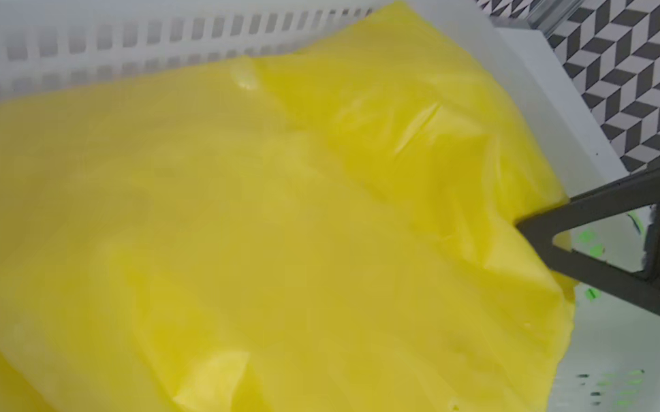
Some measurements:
Would you say the spot at 575,50 or the spot at 421,152 is farther from the camera?
spot at 575,50
At what distance from the camera does the spot at 396,129 appear? Answer in millimeters. Digits only.
219
Give me the range from the camera to the spot at 212,197. Answer in millimeters. Digits only.
148
